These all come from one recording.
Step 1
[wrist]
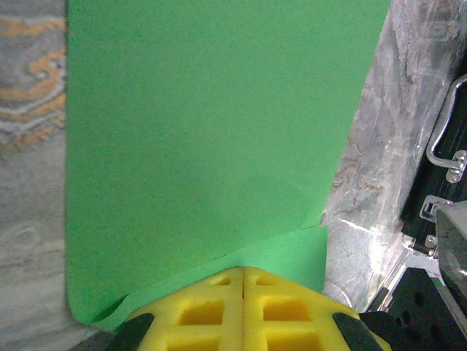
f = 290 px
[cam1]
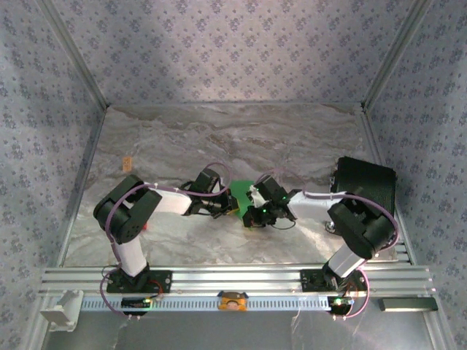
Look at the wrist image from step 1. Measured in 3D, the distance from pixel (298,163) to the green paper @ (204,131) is 4.7 cm.
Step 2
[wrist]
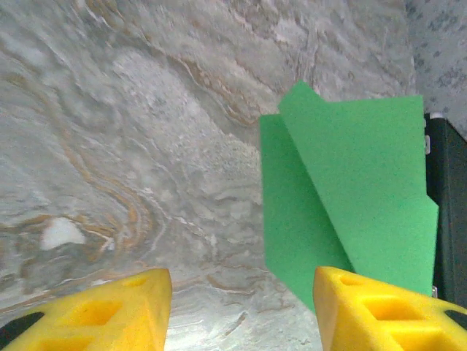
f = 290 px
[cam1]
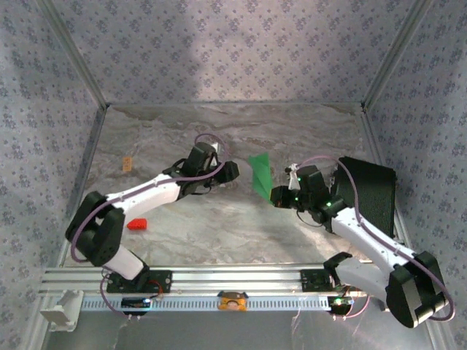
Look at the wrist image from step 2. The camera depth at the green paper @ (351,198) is 15.8 cm.
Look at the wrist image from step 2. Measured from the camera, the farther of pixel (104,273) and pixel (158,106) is pixel (158,106).
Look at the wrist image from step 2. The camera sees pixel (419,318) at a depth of 6.2 cm.
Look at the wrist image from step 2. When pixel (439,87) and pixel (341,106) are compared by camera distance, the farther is pixel (439,87).
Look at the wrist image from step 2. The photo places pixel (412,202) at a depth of 15.6 cm.
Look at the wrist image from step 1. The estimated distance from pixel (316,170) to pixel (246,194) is 4.2 cm.
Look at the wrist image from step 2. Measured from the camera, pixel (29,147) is 16.1 cm away.
